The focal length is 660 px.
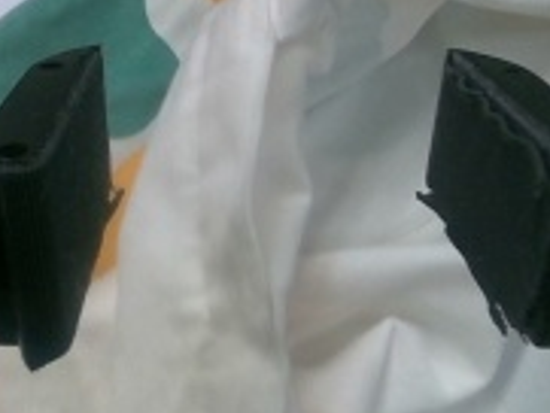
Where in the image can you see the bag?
(253, 44)

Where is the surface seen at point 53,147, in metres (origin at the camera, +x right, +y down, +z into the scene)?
(-0.029, -0.008, 0.083)

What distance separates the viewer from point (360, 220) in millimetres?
241

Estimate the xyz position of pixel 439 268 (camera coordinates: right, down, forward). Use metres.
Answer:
(0.053, 0.020, 0.221)

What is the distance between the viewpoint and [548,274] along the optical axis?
0.077 metres

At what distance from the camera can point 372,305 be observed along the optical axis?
21.9cm

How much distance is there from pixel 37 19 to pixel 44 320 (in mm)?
215

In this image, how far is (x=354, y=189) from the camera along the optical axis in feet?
0.807

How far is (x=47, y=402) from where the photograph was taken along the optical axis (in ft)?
0.639

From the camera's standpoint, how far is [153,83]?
0.287 m

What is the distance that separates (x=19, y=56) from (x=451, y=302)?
0.189m

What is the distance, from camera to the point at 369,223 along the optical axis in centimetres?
24.0

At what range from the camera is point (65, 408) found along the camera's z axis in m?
0.194

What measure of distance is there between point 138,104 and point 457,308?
15.4 cm
